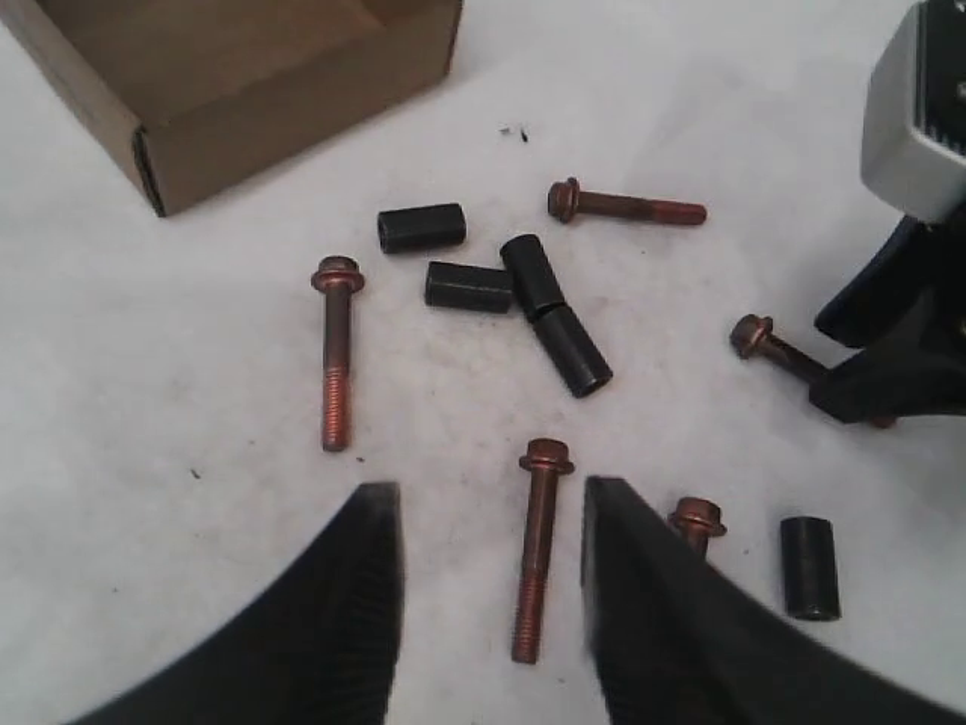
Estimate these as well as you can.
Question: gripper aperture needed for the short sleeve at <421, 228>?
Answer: 0.6 inches

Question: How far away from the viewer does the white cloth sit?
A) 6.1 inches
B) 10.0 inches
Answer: B

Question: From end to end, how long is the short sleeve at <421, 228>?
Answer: 1.4 inches

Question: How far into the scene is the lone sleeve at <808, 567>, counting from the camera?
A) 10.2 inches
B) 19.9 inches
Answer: A

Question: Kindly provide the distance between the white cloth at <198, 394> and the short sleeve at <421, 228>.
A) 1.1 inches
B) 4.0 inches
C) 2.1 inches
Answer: B

